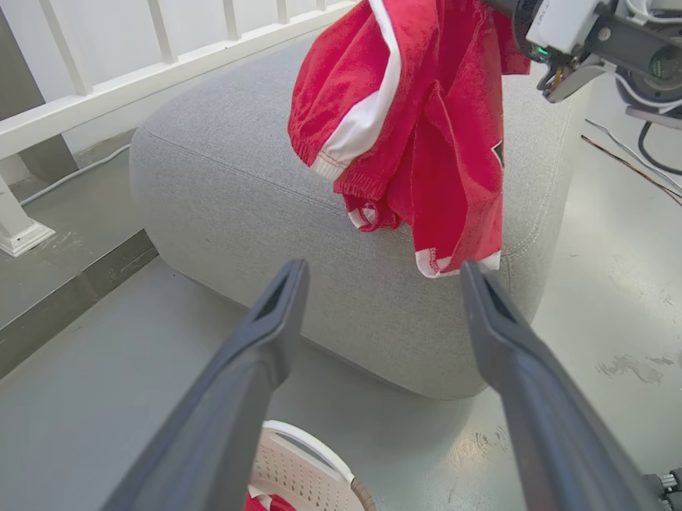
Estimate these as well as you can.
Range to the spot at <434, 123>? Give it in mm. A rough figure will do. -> 236 mm.
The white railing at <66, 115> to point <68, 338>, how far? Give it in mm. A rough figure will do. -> 368 mm.
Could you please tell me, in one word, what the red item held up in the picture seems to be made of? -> Fabric
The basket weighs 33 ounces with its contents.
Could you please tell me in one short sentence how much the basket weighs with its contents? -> The basket weighs 33 ounces with its contents.
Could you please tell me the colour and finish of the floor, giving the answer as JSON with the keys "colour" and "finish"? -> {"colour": "grey", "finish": "smooth and slightly shiny"}
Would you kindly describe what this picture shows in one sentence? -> A red and white garment is held up by a robotic device in front of a grey upholstered piece of furniture, with a gripper's two dark fingers in the foreground and a light-coloured basket below.
